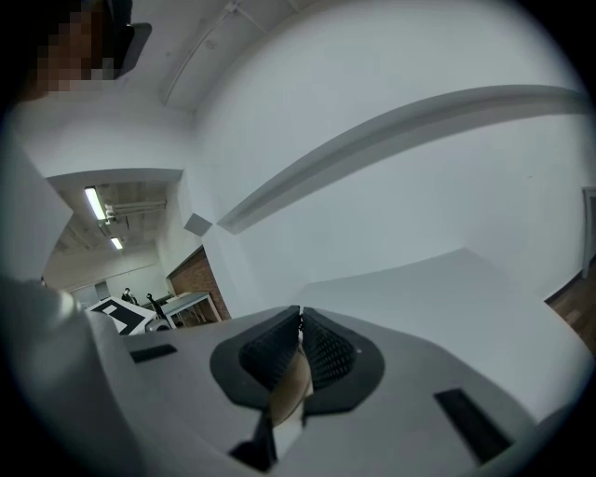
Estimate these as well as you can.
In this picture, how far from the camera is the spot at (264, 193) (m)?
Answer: 1.029
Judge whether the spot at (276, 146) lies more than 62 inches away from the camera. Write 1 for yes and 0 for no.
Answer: 0
